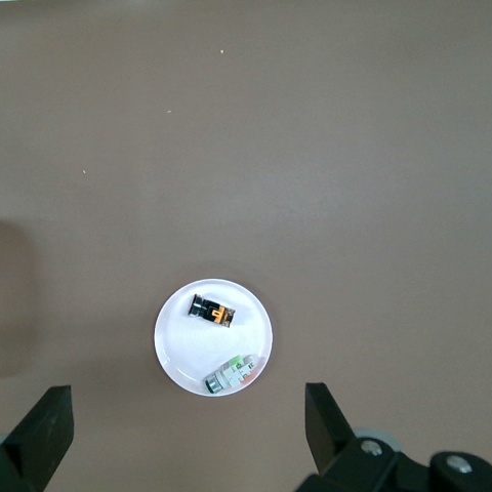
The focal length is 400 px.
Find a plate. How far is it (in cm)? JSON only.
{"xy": [195, 345], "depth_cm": 64.0}
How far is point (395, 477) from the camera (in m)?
0.096
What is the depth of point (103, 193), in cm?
64.4
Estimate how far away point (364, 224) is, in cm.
63.7
